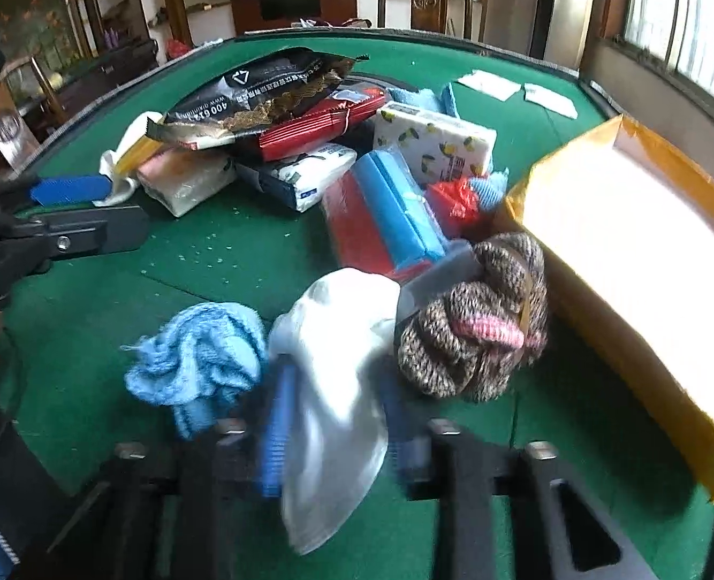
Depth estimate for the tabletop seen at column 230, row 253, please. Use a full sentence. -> The z-distance from the camera to the tabletop seen at column 230, row 253 is 176 millimetres.
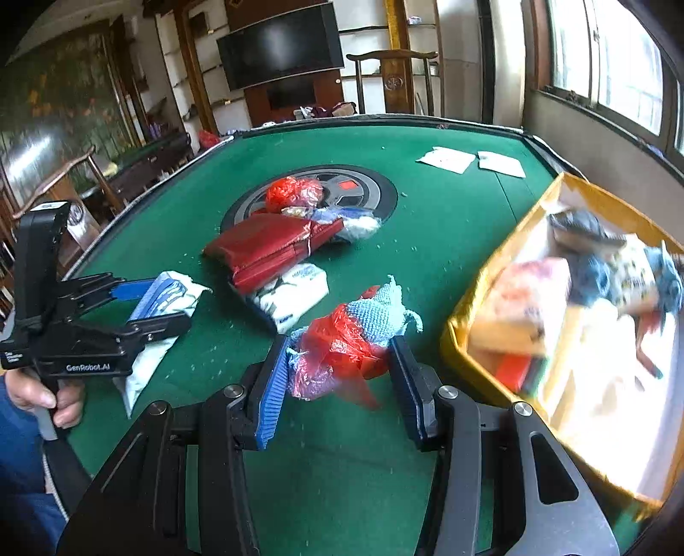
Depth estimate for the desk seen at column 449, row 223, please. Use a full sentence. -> The z-distance from the camera to the desk seen at column 449, row 223 is 250 millimetres.
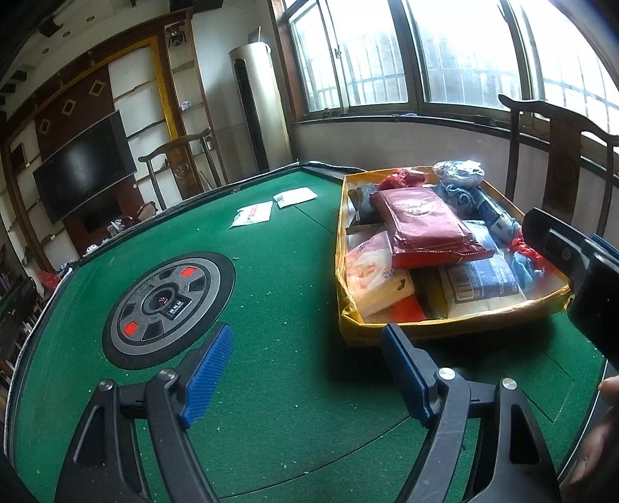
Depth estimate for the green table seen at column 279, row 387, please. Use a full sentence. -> The z-distance from the camera to the green table seen at column 279, row 387 is 163 millimetres.
